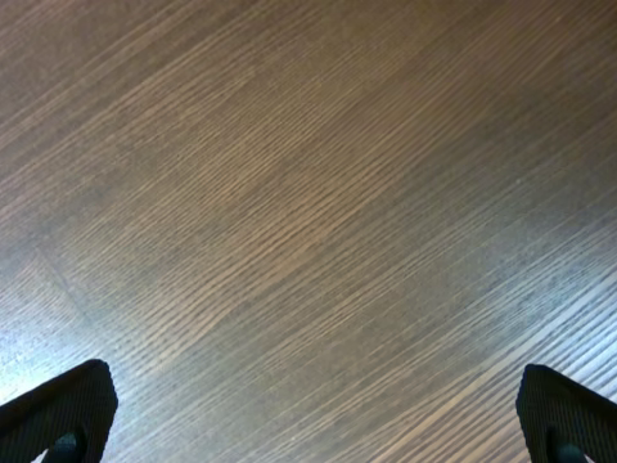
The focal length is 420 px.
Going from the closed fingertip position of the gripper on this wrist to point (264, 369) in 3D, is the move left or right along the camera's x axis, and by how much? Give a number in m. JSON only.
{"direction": "left", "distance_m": 0.028}

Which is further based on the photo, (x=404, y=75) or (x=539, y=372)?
(x=404, y=75)

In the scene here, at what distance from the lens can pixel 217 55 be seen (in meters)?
0.249

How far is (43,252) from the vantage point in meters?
0.249

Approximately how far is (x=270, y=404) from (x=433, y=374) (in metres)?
0.099

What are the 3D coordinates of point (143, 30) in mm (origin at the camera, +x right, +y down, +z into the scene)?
(-98, -120, 249)

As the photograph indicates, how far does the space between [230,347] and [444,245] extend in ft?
0.460

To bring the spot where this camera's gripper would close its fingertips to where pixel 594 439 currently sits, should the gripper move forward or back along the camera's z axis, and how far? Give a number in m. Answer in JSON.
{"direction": "back", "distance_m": 0.026}

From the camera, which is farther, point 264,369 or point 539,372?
point 264,369

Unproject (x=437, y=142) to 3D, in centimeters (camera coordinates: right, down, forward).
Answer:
(7.7, -5.3, 24.7)

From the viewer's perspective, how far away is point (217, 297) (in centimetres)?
24.7

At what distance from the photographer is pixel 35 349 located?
24.9 cm

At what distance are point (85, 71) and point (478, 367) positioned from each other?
0.294m

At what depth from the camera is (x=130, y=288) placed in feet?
0.814

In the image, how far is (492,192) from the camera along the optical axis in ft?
0.809

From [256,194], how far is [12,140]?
0.149 meters

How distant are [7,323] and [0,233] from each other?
0.053 meters

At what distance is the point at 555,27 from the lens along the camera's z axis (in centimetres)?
24.8

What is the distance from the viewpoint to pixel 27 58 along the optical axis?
0.249 metres

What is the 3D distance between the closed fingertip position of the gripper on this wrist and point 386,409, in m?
0.174

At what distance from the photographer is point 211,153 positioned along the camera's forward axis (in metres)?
0.248

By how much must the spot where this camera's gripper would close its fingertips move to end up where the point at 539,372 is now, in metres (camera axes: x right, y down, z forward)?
(0.047, -0.005, -0.008)

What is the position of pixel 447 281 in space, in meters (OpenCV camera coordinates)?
(0.083, 0.029, 0.246)

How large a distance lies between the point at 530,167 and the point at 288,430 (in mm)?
213

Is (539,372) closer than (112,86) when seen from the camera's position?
Yes
